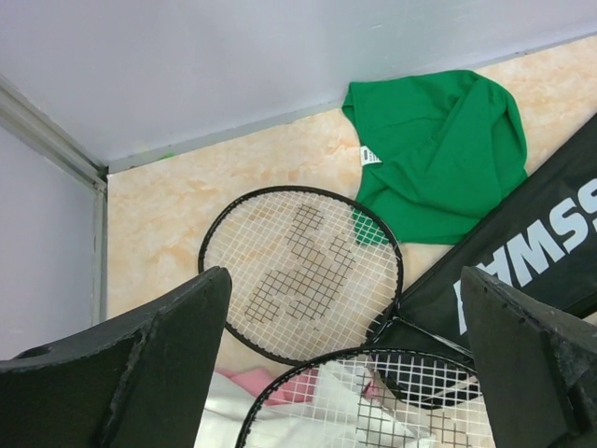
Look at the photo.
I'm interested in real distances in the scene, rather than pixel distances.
Q: how far apart the spot at (157, 247) and the spot at (429, 124)
Tell me briefly.
A: roughly 0.388m
Q: The spot at (287, 250) and the spot at (344, 49): distance? Tell me briefly.
A: Somewhere around 0.270m.
Q: I need the actual distance from the spot at (590, 81) to the spot at (276, 103), not the on-screen one. Answer in a sentence.
A: The distance is about 0.435m.
Q: From where this photo was taken, how far away is the spot at (344, 49)? Tell me briefly.
A: About 0.520m.
Q: So how far away from us is the spot at (287, 250) in this picture? Answer in a sentence.
A: I'd say 0.491m.
Q: Depth to the spot at (449, 52), please. Tell me briefly.
A: About 0.548m.
Q: Along the viewing direction, how far away is the spot at (590, 81)? Tell me briefly.
A: About 0.505m.
